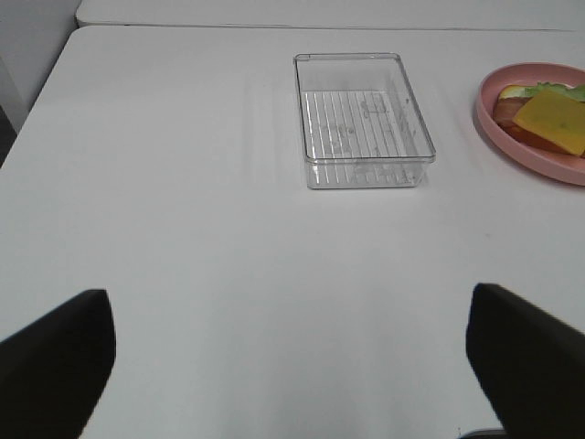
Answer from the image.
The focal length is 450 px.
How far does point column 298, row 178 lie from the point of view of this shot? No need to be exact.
About 0.49 metres from the camera.
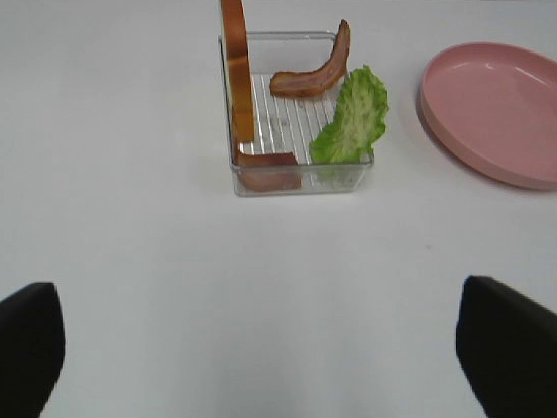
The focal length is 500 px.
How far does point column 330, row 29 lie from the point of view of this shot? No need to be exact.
About 0.64 metres from the camera.
